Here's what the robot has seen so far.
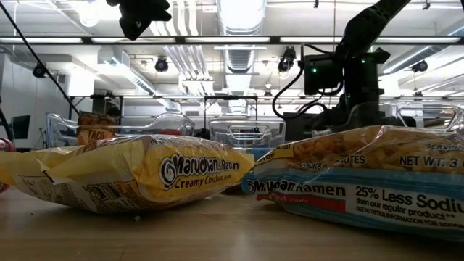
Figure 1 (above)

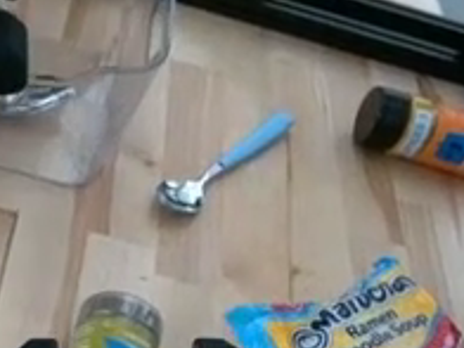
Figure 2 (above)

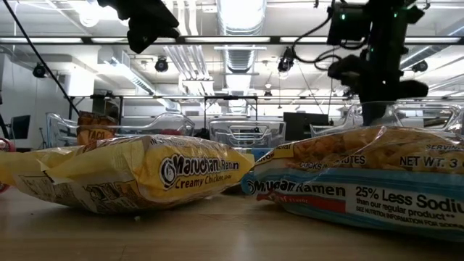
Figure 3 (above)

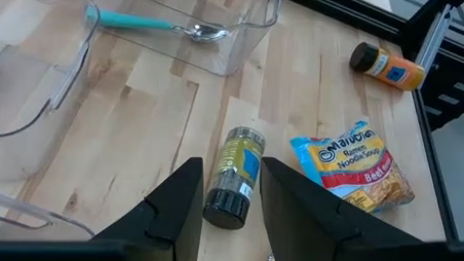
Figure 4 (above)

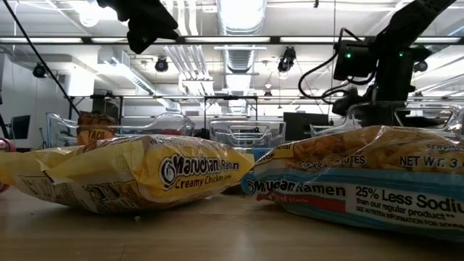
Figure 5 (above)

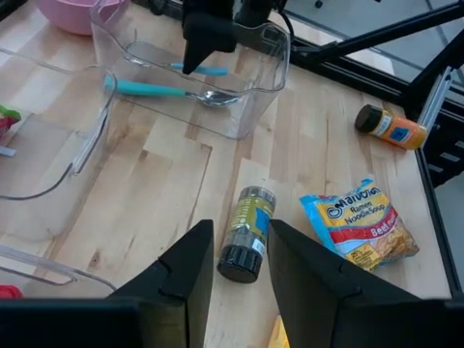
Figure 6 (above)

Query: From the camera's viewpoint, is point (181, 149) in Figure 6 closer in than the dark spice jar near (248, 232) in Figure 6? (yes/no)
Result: No.
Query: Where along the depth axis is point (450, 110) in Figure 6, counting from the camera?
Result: 69.6 cm from the camera.
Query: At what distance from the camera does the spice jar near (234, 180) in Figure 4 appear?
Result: Roughly 33.3 cm.
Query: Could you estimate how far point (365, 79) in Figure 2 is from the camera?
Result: Approximately 70.3 cm.
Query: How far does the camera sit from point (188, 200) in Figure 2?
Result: The camera is 50.4 cm from point (188, 200) in Figure 2.
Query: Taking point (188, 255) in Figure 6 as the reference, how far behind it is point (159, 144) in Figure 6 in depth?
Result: by 33.9 cm
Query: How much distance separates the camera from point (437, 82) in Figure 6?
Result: I'd estimate 61.1 cm.
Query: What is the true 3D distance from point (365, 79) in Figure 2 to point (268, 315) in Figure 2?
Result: 33.1 cm
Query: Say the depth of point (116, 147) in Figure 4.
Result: Somewhere near 35.2 cm.
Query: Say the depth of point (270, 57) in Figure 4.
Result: Its depth is about 52.1 cm.
